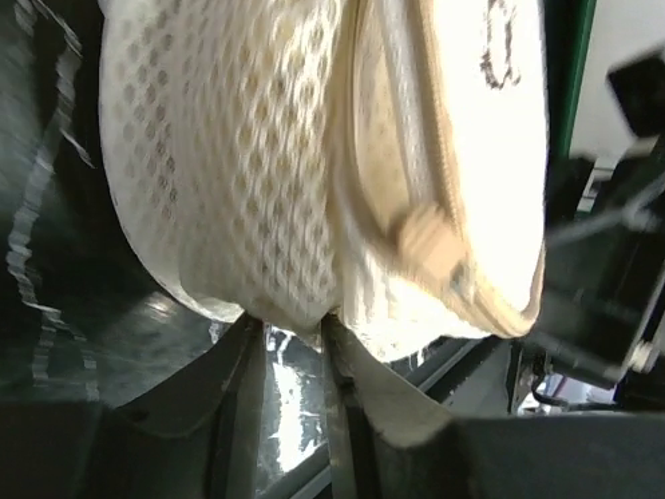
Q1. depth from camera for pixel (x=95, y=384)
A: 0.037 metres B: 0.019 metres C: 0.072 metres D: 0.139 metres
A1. D

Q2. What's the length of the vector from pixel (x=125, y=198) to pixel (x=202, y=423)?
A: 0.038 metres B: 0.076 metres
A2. B

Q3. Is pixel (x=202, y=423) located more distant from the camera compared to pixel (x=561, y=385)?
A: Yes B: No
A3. B

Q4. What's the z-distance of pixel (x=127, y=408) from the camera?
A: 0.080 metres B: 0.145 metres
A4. A

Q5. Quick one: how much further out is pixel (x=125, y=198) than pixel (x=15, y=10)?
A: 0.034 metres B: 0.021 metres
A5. B

